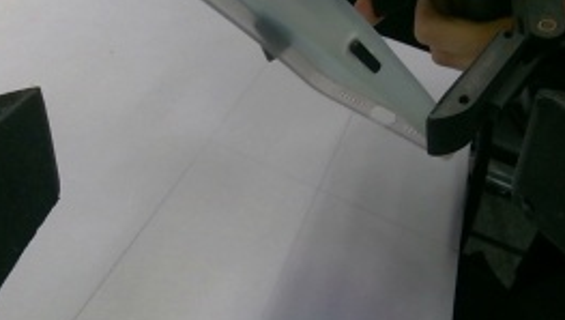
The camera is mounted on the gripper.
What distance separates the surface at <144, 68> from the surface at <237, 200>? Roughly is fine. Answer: 160 mm
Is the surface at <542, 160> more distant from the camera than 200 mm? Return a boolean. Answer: false
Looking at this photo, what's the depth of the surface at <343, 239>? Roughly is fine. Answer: 327 mm
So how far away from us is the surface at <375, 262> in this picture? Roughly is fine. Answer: 320 mm
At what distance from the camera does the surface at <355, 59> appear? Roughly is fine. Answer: 99 mm
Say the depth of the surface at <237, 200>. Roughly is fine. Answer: 329 mm
